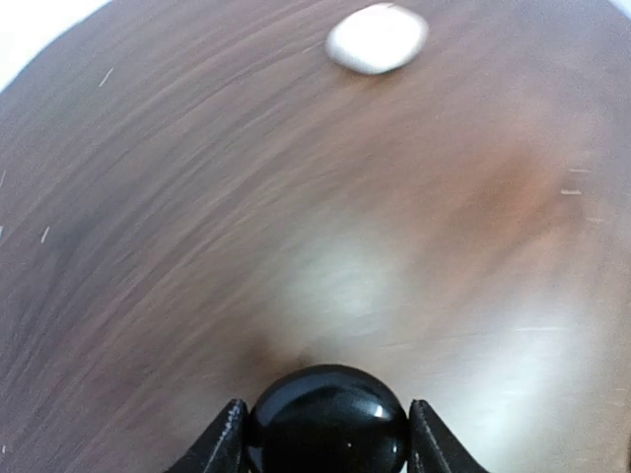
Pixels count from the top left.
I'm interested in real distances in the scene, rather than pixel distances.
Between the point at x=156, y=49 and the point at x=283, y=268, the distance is 7.7 inches.
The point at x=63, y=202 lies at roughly 6.4 inches from the camera.
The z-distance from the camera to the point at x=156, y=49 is 7.8 inches.
